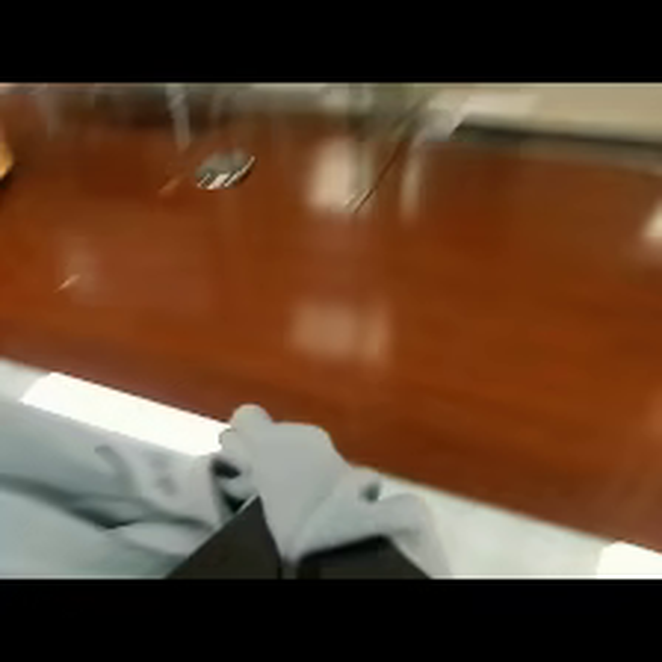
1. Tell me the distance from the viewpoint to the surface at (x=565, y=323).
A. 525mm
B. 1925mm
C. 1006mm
C
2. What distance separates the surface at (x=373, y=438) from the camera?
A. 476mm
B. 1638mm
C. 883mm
C
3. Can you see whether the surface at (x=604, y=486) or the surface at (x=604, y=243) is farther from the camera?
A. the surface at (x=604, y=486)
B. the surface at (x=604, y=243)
B
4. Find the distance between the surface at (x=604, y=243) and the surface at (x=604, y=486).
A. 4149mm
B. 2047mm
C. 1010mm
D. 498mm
D
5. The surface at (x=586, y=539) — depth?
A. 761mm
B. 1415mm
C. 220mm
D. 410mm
A
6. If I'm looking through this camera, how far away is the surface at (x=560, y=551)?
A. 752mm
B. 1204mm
A
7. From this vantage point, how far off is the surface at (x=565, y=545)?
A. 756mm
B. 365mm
A
